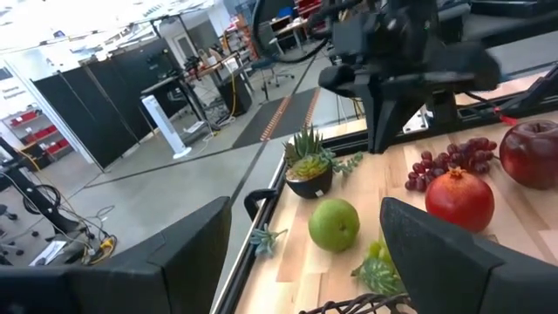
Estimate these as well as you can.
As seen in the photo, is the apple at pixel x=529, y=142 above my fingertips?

yes

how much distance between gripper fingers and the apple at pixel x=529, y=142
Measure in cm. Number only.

41

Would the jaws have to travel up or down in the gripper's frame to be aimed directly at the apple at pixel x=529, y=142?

down

